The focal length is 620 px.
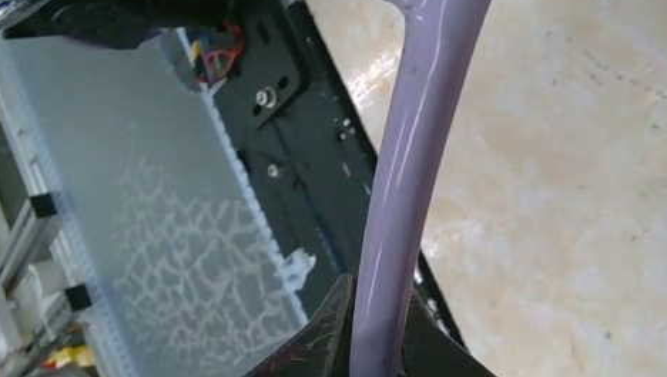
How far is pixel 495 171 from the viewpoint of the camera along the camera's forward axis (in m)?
0.299

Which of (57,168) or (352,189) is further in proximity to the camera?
(57,168)

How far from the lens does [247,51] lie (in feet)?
1.363

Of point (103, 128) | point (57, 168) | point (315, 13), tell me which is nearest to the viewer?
point (315, 13)

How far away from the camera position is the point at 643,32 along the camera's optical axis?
0.232 m

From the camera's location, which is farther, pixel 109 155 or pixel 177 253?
pixel 109 155

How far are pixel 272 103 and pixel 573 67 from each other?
20.3 cm

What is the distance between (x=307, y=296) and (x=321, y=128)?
12.0cm

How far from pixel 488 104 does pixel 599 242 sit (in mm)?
84

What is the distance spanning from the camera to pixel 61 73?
2.208 ft

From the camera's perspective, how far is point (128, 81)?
56.0cm

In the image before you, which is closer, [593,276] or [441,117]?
[441,117]

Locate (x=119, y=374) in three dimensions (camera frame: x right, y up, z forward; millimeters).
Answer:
(-246, -217, 736)

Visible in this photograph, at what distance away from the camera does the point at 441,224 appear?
33.3cm

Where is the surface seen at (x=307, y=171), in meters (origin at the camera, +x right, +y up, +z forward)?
(-0.016, 0.011, 0.405)

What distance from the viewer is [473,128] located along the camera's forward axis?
304 millimetres

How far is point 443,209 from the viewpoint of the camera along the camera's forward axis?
330 millimetres

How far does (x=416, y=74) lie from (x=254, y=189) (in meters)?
0.366

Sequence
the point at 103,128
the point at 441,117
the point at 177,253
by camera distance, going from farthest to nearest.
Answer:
the point at 103,128, the point at 177,253, the point at 441,117

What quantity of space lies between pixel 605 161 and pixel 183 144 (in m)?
0.351

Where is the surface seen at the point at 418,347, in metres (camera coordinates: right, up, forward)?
(0.013, -0.025, 0.095)

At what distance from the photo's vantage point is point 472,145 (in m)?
0.307

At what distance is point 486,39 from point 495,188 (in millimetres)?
73
